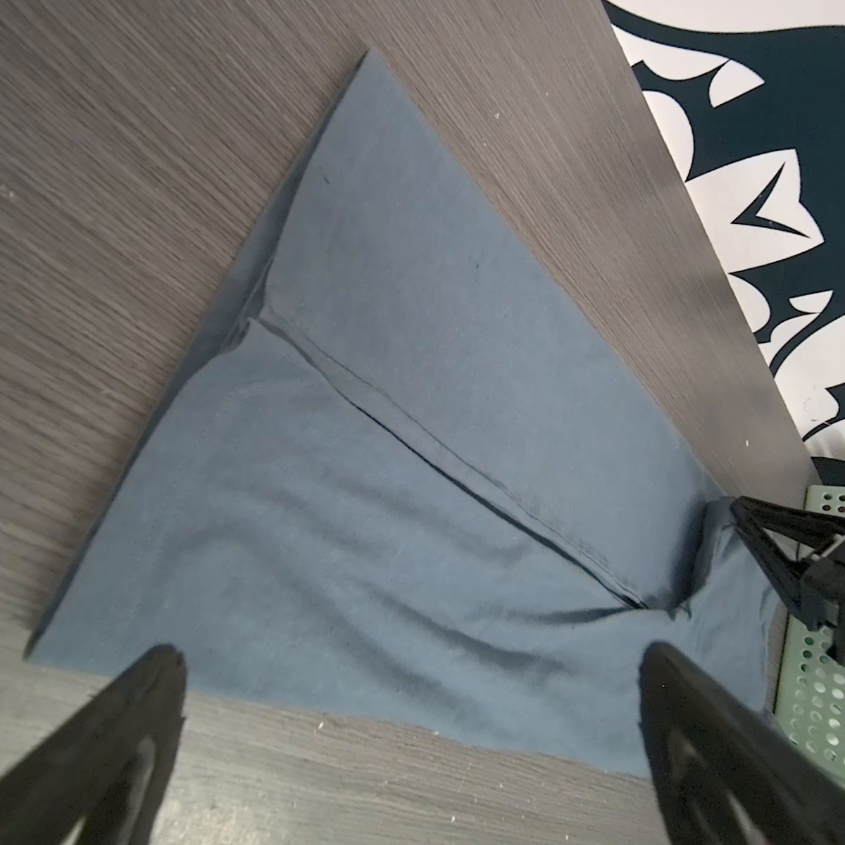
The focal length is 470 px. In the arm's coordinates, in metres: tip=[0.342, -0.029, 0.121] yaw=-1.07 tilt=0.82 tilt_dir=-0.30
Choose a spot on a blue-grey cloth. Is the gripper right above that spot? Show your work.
Blue-grey cloth: pixel (410, 529)
Going straight down, the gripper lands at: (226, 565)
Offset right in the image: about 0.087 m
Offset up in the image: about 0.003 m
Image right, in the arm's axes = (cos(yaw), sin(yaw)) = (cos(-1.07), sin(-1.07)) = (0.480, -0.877)
Image up, in the arm's axes = (-sin(yaw), cos(yaw)) = (0.877, 0.480)
Move = offset right * image right + offset up * image up = 0.087 * (0.480, -0.877) + 0.003 * (0.877, 0.480) = (0.044, -0.075) m
Goal = tip + move = (0.342, -0.029) + (0.044, -0.075) = (0.386, -0.104) m
Distance to move = sqrt(0.044^2 + (-0.075)^2) = 0.087 m
Lined up (within 0.02 m)? 0.087 >= 0.02, so no
